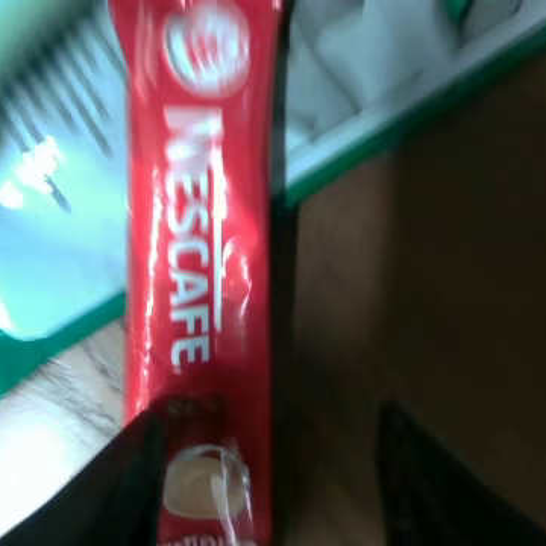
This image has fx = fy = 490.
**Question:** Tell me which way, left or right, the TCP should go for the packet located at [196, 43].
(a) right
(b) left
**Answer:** b

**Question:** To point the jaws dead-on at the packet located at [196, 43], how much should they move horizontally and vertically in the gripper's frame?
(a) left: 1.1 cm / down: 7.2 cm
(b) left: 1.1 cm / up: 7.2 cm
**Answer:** b

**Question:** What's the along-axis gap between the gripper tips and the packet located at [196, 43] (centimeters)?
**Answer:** 2.3 cm

